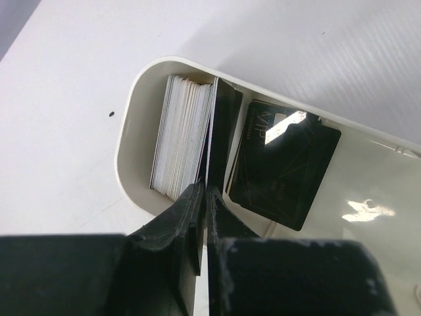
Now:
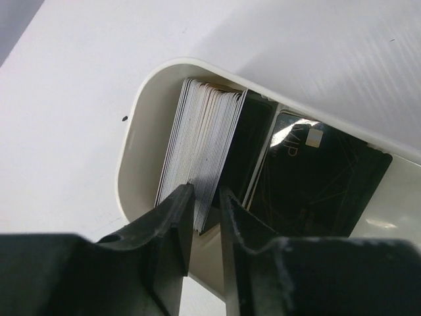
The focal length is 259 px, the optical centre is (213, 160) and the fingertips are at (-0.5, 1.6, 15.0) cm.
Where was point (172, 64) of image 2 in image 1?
[159, 62]
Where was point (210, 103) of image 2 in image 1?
[191, 95]
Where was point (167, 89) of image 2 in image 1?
[154, 84]
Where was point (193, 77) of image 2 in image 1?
[176, 73]
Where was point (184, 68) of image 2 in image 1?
[169, 64]
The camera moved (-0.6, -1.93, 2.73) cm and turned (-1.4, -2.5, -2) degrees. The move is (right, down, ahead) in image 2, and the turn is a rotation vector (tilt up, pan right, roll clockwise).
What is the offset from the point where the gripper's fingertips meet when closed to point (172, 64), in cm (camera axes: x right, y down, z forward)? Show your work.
In image 1: (159, 62)
Lens distortion: too large to triangulate
Depth ~ 13.1 cm
Right of the camera = (x - centre x) * depth / focal length = (172 - 213) * 13.1 / 259 = -2.1 cm
Down from the camera = (y - centre y) * depth / focal length = (64 - 160) * 13.1 / 259 = -4.9 cm
From the fingertips = (right, down, depth) - fingertips = (-2.1, -4.9, 13.1) - (-0.5, 1.6, 15.0) = (-1.6, -6.5, -1.9) cm
Between the fingers? no
